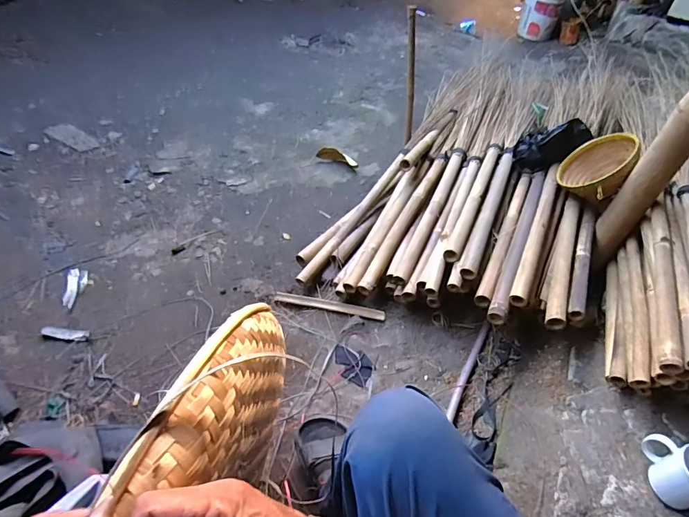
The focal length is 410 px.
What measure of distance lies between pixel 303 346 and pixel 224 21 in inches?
85.96

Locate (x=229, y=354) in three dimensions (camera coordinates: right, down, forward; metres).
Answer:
(-0.109, 0.093, 0.409)

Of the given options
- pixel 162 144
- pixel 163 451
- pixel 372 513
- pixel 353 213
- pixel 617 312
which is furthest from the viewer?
pixel 162 144

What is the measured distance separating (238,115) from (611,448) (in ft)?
5.625

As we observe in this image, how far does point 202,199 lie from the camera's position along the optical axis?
141.9cm

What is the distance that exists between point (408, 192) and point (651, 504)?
0.910 m

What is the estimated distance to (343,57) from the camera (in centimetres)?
224.2

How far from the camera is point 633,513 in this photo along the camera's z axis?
0.642 metres

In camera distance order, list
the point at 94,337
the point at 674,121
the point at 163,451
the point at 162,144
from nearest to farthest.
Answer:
1. the point at 163,451
2. the point at 674,121
3. the point at 94,337
4. the point at 162,144

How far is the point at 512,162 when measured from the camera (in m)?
1.156

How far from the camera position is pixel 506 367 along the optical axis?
0.916 metres

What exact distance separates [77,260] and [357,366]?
82.9 cm

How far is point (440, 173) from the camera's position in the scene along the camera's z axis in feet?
4.061

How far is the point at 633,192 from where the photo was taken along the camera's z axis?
2.959 ft

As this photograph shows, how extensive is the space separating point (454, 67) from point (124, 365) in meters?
2.053

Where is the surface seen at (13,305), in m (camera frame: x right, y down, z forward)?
(-0.793, 0.115, 1.082)

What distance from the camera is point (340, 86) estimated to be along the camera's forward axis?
2.015 meters

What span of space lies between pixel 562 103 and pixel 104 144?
165.7 centimetres

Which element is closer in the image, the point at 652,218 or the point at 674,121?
the point at 674,121

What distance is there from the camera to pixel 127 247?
4.125 ft

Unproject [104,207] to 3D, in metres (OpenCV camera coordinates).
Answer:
(-0.738, -0.158, 1.360)

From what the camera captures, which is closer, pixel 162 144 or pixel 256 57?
pixel 162 144

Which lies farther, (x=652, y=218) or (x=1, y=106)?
(x=1, y=106)
